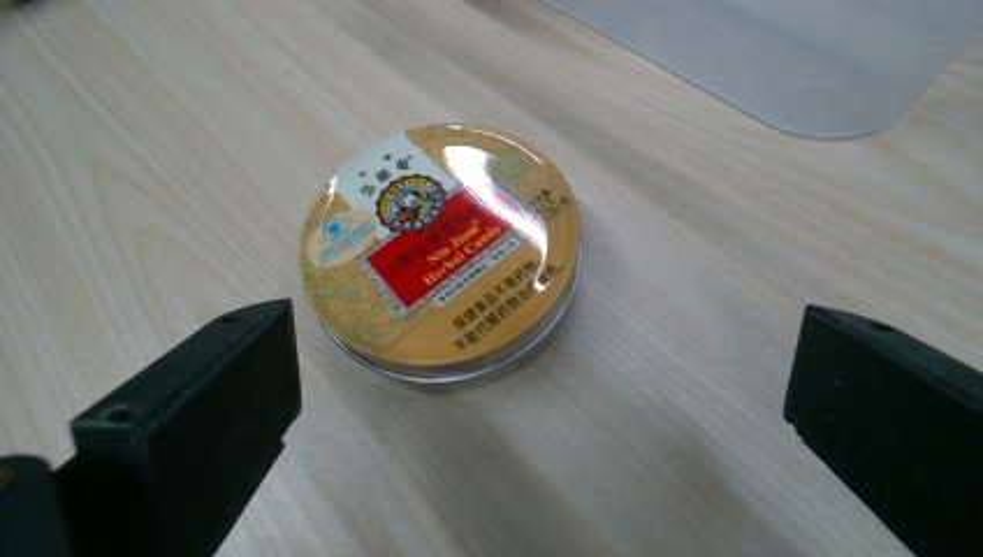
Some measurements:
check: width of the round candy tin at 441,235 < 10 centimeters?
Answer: Yes.
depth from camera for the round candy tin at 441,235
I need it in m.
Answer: Around 0.123 meters.
